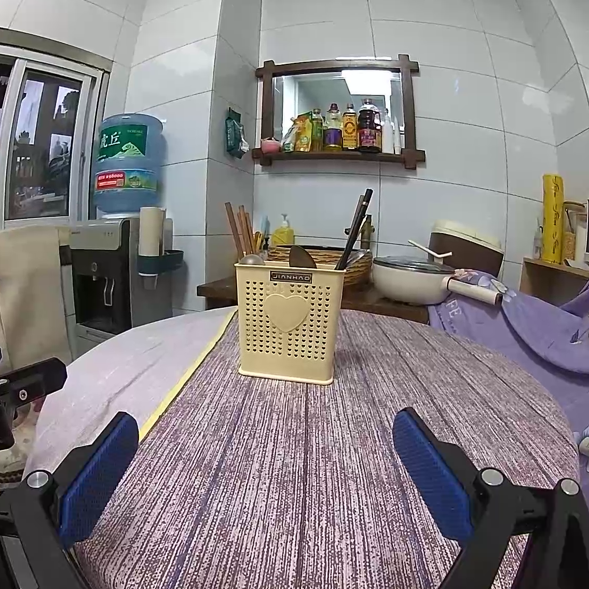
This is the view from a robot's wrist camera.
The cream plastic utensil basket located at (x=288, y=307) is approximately 13.0 cm in width.
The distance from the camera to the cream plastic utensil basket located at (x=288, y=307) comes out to 40.3 cm.
